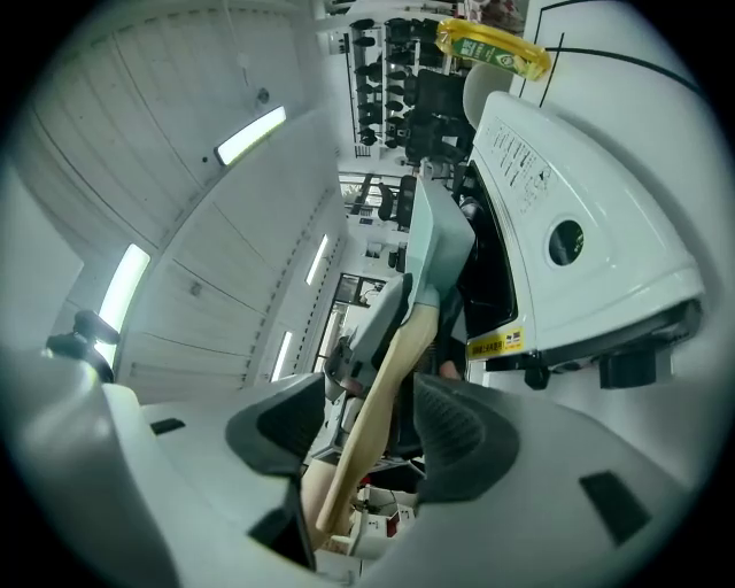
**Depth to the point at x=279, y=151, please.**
6 ft

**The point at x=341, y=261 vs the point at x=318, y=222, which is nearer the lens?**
The point at x=318, y=222

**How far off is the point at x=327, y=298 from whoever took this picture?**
15 ft

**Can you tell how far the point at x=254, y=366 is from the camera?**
8 ft

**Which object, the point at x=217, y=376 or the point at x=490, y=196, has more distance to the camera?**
The point at x=217, y=376

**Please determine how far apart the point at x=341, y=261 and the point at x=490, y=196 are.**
15 ft

